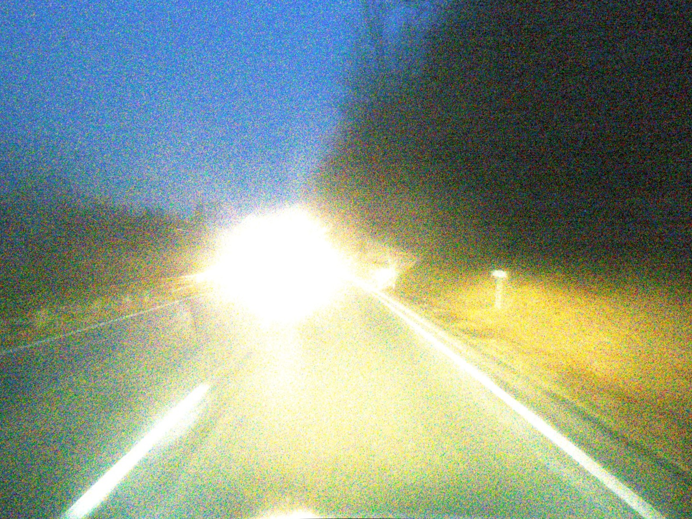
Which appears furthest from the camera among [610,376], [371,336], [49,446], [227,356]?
[371,336]

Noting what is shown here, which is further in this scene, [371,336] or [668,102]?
[668,102]

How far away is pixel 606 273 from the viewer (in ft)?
42.7

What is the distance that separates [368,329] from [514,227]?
1219 cm

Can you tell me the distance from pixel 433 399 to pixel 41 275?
4656 cm

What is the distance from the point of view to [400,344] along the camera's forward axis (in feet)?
40.3

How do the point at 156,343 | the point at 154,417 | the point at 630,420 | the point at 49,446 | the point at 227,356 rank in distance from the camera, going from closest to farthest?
the point at 49,446 < the point at 630,420 < the point at 154,417 < the point at 227,356 < the point at 156,343

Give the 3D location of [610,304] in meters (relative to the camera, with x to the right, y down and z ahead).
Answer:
(4.30, 0.70, 11.28)

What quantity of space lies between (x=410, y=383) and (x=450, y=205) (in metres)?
33.1

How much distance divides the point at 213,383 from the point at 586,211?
1347 cm

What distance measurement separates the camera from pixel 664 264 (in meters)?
11.5

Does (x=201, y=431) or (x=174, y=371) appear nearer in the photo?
(x=201, y=431)

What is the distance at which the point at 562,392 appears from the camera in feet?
24.8

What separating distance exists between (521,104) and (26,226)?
120ft

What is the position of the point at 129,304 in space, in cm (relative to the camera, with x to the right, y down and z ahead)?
(-619, 123, 2001)

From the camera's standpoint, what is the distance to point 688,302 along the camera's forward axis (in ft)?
30.5

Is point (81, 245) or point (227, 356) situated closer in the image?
point (227, 356)

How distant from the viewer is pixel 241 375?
876 centimetres

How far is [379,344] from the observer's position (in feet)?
41.2

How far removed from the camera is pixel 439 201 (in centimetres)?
4673

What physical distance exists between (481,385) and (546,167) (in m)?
17.4

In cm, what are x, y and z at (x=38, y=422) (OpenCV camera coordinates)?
(-277, 140, 633)

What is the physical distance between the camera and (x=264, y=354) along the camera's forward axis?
35.7 feet
